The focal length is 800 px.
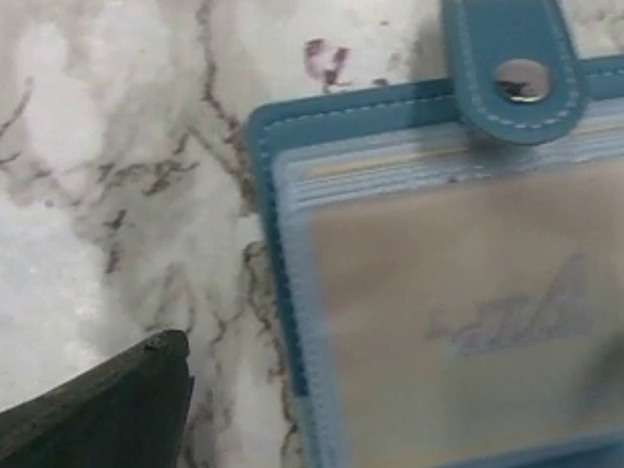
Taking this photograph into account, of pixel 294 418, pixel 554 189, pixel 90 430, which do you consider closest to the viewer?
pixel 90 430

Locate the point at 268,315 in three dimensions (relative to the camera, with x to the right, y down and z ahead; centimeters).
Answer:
(-0.8, 1.6, 16.3)

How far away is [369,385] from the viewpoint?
148mm

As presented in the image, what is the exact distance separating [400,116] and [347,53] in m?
0.018

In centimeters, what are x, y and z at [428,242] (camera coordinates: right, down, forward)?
(2.2, 0.1, 14.5)

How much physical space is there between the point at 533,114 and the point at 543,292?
0.040 m

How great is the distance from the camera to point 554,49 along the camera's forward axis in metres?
0.129

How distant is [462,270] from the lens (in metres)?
0.146

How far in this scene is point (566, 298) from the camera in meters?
0.147

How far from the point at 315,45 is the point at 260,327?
57 millimetres

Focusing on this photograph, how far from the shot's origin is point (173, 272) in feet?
0.532

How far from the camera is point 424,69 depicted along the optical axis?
0.521ft

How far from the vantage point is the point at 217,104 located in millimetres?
160

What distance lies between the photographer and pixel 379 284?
146 mm

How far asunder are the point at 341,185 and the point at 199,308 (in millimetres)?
40

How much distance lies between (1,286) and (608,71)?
12.6 cm

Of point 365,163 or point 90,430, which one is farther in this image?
point 365,163

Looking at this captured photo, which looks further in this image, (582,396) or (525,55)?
(582,396)

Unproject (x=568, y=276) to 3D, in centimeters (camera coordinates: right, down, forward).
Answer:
(4.9, 0.8, 14.6)

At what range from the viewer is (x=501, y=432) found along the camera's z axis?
0.494 feet

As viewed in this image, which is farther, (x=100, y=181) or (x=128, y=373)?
(x=100, y=181)

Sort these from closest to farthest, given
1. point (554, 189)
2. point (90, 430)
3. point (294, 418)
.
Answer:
point (90, 430) → point (554, 189) → point (294, 418)

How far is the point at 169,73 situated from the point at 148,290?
42 mm
